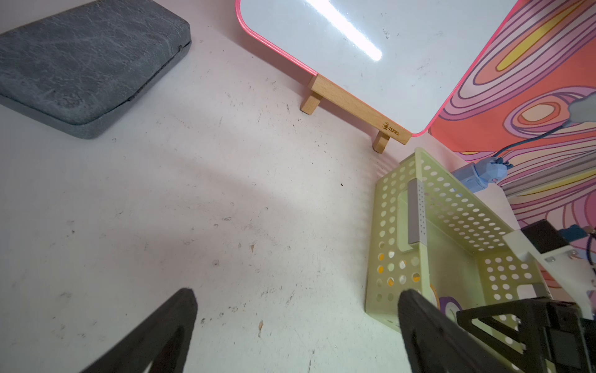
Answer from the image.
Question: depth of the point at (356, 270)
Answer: 25.2 cm

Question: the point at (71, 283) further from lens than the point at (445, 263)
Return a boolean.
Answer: false

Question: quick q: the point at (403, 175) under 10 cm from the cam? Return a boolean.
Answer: false

